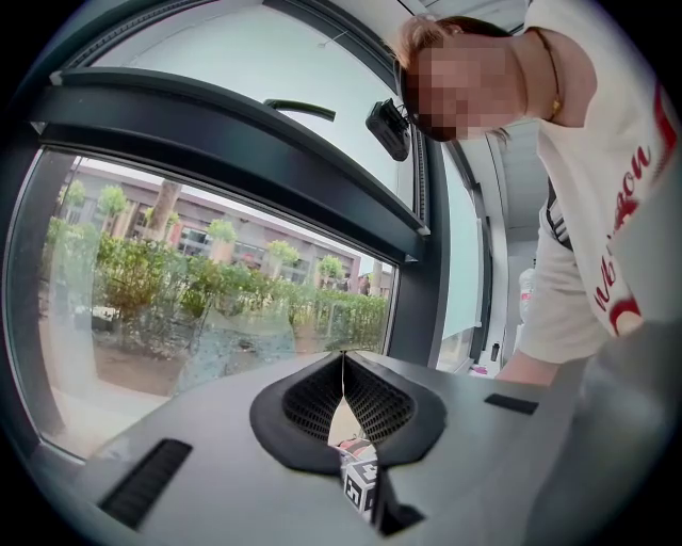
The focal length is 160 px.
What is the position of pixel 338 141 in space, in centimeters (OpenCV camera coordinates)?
(-0.7, -28.7, 30.5)

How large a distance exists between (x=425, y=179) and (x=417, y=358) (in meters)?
0.476

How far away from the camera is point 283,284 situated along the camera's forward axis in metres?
0.276

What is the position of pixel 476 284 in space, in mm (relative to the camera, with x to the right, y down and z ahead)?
(1376, 152, 1354)

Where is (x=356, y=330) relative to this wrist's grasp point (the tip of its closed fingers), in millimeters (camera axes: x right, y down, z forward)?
(28, 93, 263)

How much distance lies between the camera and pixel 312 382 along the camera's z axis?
2.88 inches

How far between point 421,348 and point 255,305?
371 mm

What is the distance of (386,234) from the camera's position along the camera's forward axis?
0.297m

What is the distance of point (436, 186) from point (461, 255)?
76.2cm

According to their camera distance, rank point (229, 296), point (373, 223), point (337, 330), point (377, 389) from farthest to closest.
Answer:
point (337, 330)
point (373, 223)
point (229, 296)
point (377, 389)

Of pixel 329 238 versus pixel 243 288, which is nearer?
pixel 243 288

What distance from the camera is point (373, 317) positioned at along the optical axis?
40.5 centimetres

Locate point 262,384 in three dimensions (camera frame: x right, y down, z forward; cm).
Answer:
(-3.7, 5.4, 6.1)

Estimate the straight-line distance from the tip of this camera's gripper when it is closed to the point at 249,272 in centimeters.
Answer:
21.2

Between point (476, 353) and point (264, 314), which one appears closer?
point (264, 314)

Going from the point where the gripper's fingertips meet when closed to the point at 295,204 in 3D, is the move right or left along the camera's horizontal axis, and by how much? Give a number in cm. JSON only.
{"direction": "left", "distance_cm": 7.4}

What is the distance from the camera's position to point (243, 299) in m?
0.237

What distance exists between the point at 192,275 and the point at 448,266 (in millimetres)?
527

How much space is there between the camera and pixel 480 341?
1300 millimetres

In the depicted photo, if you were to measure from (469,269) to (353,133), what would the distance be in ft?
4.205

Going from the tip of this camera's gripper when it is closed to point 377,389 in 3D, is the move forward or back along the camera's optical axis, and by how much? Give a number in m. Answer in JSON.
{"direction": "back", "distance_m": 0.040}

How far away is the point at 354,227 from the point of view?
0.871ft

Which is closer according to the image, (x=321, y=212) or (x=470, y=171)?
(x=321, y=212)

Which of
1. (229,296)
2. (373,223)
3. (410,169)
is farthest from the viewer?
(410,169)

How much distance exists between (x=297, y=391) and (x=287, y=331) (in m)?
0.237

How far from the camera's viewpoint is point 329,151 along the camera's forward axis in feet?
0.646

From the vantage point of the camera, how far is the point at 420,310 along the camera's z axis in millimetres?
363
